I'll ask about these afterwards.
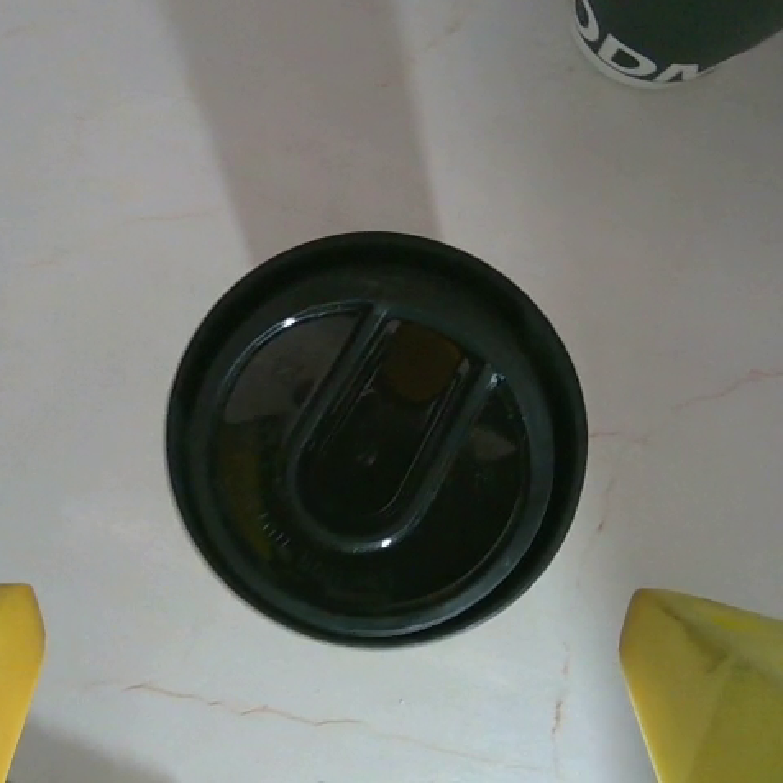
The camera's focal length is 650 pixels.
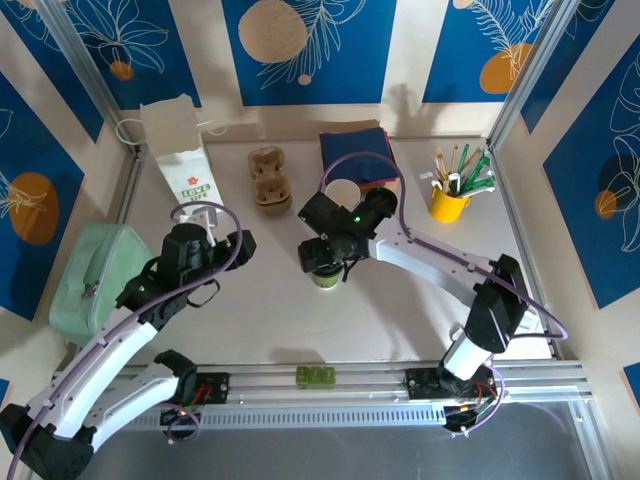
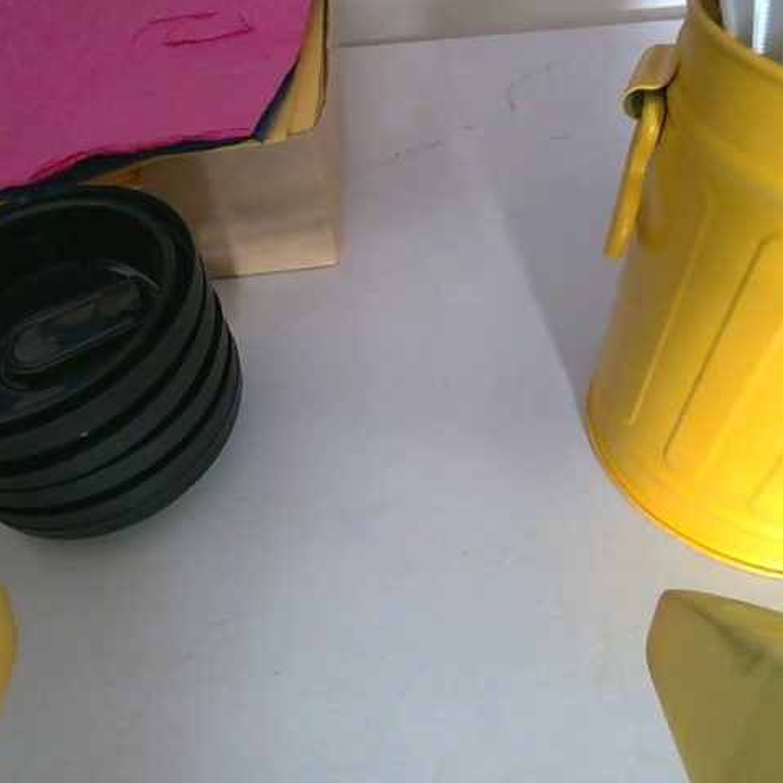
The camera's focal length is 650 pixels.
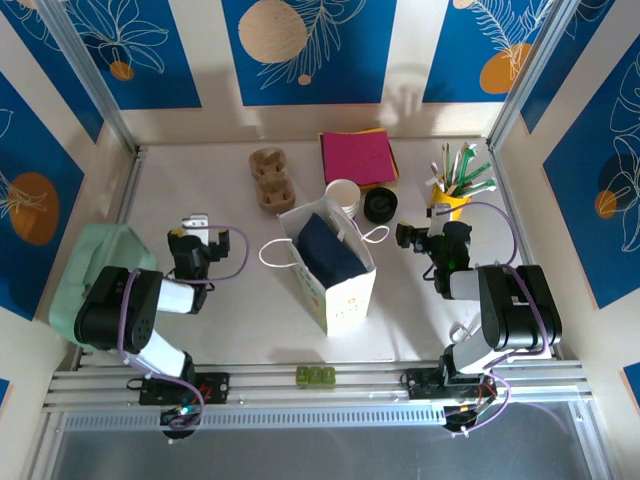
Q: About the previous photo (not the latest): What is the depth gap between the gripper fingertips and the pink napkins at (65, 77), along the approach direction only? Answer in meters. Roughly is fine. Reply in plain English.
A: Measured along the approach axis, the fingertips are short of the pink napkins at (65, 77) by 0.22 m.
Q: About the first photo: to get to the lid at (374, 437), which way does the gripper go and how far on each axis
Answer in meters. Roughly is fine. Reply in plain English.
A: The fingertips will meet the lid at (374, 437) after a gripper-frame move of 0.01 m to the right, 0.01 m up and 0.04 m forward.
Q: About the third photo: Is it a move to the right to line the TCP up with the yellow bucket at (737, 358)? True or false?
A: True.
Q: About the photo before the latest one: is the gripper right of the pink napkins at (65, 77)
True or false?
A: True.
